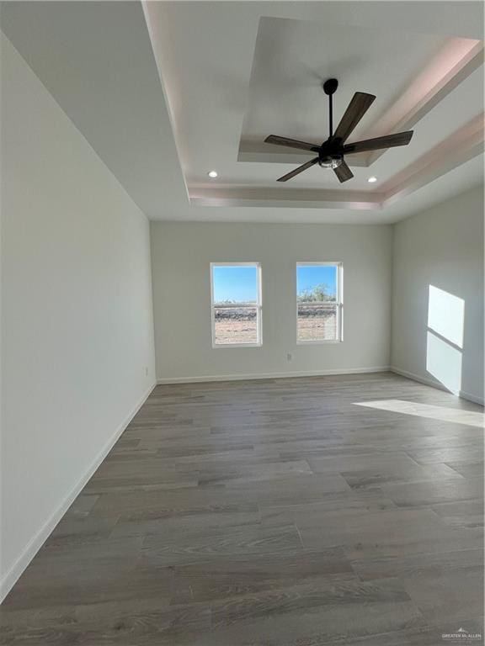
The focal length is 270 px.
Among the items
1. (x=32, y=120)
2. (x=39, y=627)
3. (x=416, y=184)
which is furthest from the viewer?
(x=416, y=184)

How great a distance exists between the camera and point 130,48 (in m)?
1.42

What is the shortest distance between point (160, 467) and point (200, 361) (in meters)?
2.53

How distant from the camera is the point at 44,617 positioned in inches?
45.1

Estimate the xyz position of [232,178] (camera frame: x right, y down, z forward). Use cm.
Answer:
(-13, -192, 356)

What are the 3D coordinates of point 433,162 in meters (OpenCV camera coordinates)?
(2.27, -1.91, 3.18)

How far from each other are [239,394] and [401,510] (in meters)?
2.48

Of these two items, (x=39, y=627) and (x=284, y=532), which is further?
(x=284, y=532)

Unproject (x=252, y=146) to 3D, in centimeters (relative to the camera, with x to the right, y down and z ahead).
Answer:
(11, -199, 302)

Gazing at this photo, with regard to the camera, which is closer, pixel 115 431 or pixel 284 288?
pixel 115 431

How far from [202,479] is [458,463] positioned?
208cm

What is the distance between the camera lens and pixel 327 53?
1.87 metres

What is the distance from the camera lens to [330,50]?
1.85 meters

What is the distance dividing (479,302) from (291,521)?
3556mm

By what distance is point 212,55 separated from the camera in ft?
5.61

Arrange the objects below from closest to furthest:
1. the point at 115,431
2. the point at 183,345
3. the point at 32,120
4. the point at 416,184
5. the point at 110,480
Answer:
1. the point at 32,120
2. the point at 110,480
3. the point at 115,431
4. the point at 416,184
5. the point at 183,345

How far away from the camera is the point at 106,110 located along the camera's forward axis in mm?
1855

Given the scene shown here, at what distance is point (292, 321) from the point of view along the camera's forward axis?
481cm

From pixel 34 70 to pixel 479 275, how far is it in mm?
4663

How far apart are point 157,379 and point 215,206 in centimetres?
295

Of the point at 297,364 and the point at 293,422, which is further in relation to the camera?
the point at 297,364

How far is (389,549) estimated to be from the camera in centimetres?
144

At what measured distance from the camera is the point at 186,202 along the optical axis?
11.9 ft
